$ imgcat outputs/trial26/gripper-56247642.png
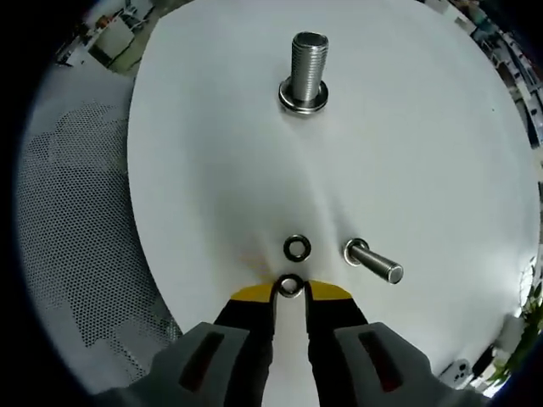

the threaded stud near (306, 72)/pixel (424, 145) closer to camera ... The threaded stud near (306, 72)
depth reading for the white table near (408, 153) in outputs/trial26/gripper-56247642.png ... 123 millimeters
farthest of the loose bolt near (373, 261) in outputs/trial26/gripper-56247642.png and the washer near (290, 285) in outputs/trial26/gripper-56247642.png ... The washer
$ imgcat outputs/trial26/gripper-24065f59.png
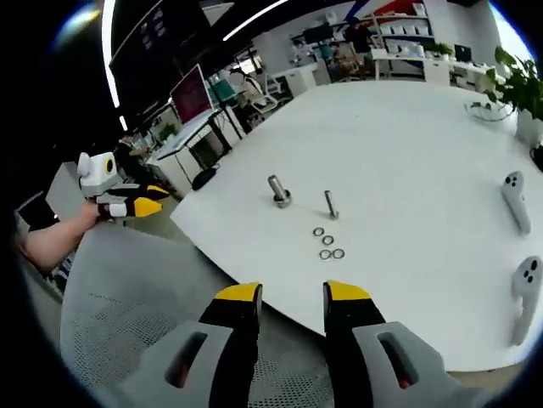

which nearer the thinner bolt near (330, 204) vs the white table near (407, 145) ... The thinner bolt
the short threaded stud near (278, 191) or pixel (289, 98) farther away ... Pixel (289, 98)
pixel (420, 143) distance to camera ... 322 millimeters
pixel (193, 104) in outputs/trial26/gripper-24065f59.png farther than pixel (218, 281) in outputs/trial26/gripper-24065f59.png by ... 382 millimeters
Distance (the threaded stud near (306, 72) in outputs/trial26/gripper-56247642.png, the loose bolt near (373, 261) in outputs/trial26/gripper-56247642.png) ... 110 millimeters
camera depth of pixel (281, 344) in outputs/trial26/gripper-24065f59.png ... 184 millimeters
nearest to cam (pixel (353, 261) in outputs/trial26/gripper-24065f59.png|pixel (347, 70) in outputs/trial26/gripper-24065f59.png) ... Pixel (353, 261) in outputs/trial26/gripper-24065f59.png
